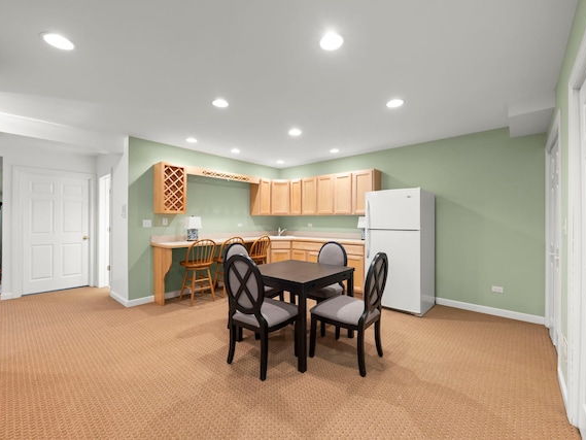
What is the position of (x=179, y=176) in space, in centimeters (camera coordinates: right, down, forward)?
(-181, -69, 440)

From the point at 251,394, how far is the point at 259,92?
8.58 ft

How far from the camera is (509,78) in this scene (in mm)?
2473

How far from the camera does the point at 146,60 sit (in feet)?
7.12

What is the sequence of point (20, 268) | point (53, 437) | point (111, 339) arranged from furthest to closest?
point (20, 268) > point (111, 339) > point (53, 437)

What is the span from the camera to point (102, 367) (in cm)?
237

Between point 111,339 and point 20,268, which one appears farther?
point 20,268

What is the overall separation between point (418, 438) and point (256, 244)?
12.3ft

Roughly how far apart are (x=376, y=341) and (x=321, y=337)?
2.20ft

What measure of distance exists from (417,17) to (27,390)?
12.3 feet

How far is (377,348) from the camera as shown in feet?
8.47

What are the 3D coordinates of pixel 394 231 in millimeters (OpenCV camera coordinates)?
(1412, 156, 3884)

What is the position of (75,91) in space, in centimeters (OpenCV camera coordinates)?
(-211, -125, 265)

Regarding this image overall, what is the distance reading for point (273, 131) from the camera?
12.7ft

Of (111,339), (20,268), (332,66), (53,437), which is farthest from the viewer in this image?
(20,268)

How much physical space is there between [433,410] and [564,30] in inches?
105

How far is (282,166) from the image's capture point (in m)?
6.27

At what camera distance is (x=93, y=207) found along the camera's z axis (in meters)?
5.12

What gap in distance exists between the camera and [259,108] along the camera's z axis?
3.11m

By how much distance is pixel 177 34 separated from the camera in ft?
6.17

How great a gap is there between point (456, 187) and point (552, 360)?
7.54 ft

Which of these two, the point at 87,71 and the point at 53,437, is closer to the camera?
the point at 53,437

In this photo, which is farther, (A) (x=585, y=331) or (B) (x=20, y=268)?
(B) (x=20, y=268)
